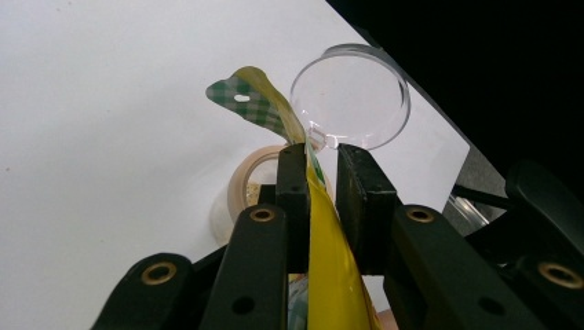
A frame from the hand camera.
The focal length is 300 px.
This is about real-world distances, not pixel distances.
Any idea how far the spot at (440, 252) is from the spot at (73, 198)?
27.6 centimeters
Any idea how far the spot at (423, 278) is from the spot at (182, 160)?
26.7 centimeters
Any idea how far the spot at (368, 270) is from the spot at (243, 205)?
12.9 centimeters
The spot at (243, 205) — depth?
20.2 centimeters
For this image, determine the depth of the spot at (73, 198).
24.2 centimeters
